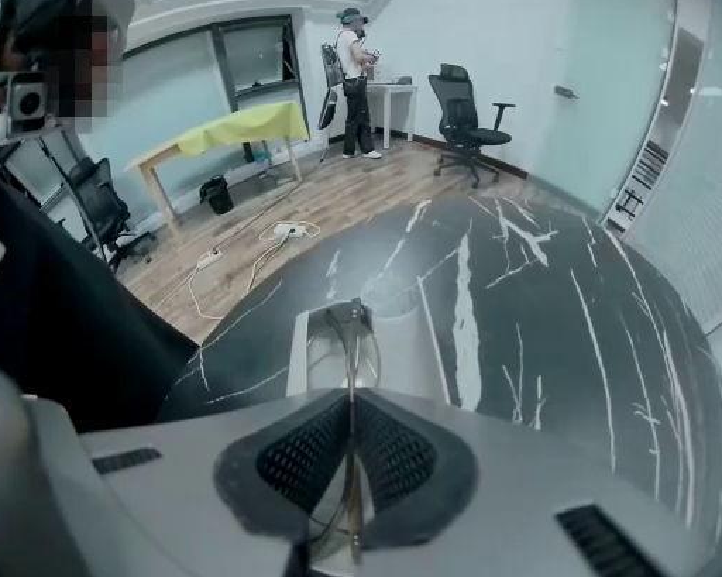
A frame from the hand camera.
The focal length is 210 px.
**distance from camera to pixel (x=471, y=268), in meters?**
Approx. 0.202 m

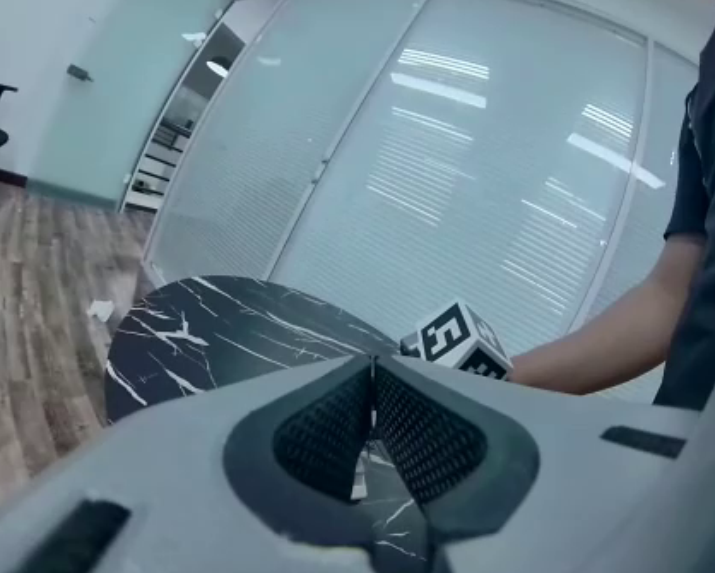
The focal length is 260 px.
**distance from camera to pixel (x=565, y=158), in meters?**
Approx. 0.661 m

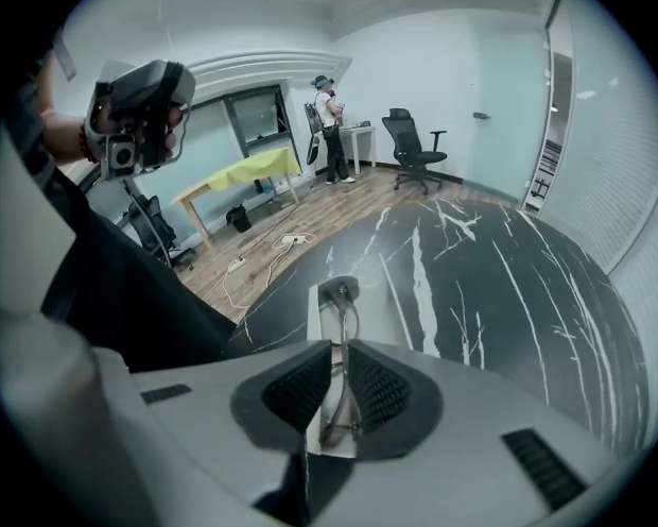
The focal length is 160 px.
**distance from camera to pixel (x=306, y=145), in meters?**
Approx. 2.426 m

